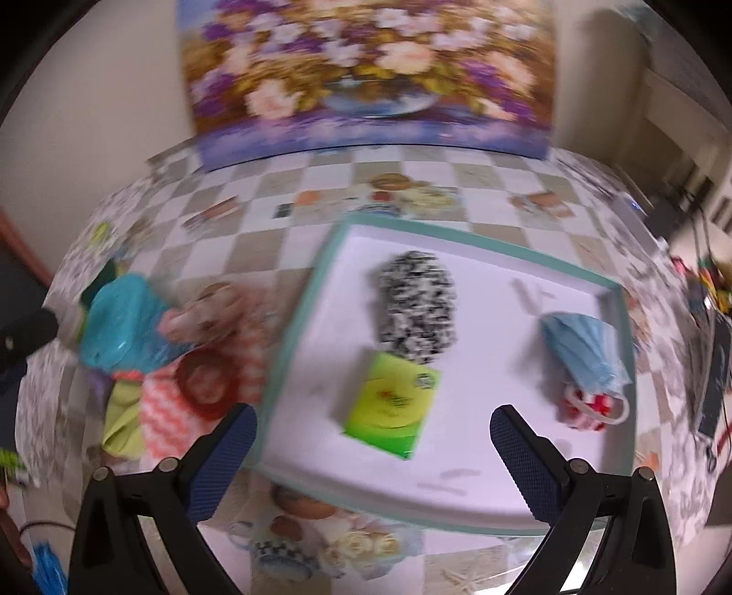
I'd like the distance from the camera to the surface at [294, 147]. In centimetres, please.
36
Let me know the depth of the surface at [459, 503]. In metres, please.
0.16
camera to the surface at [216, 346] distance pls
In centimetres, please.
21
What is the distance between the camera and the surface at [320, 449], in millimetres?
186
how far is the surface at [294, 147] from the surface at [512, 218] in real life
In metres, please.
0.33
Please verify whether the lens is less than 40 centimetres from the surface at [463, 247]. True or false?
true
